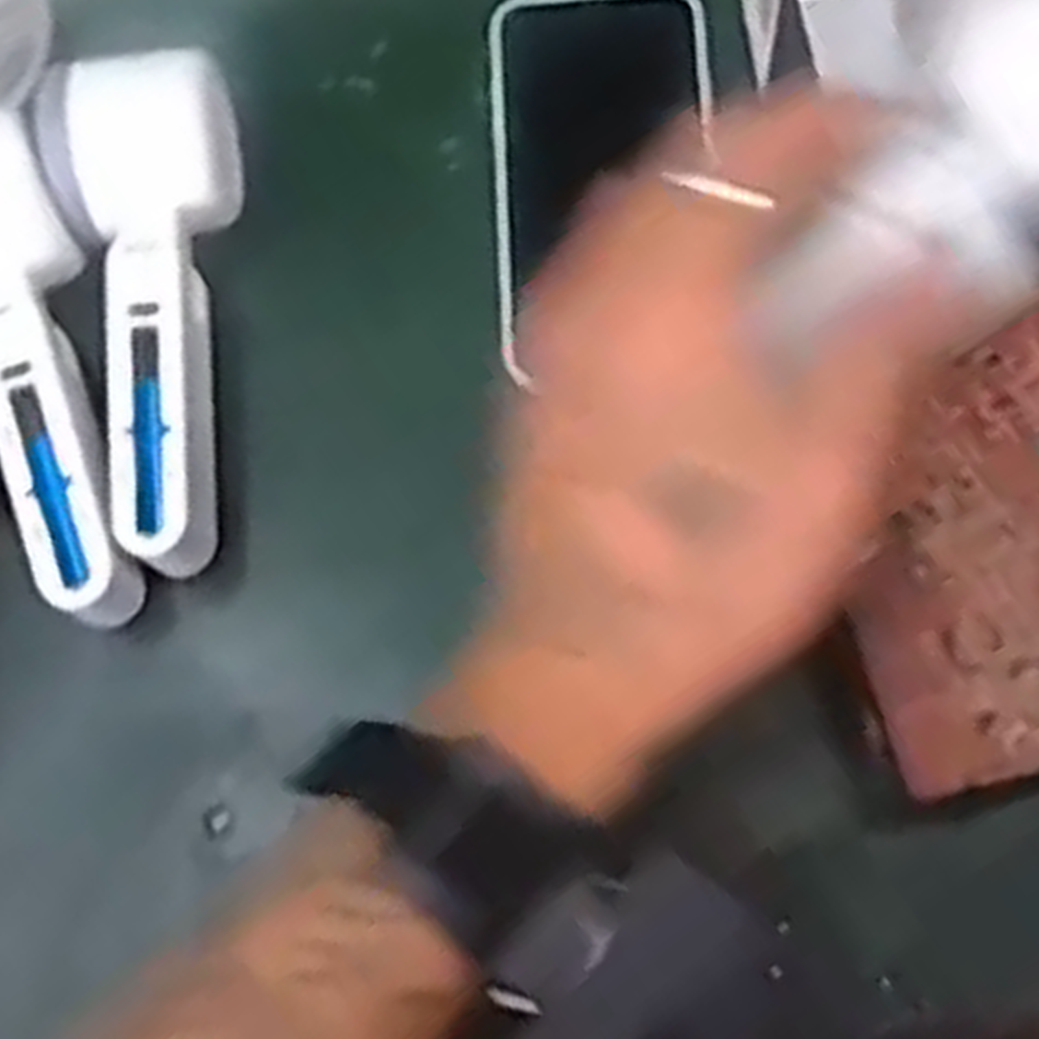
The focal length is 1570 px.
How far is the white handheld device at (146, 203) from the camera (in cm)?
50.1
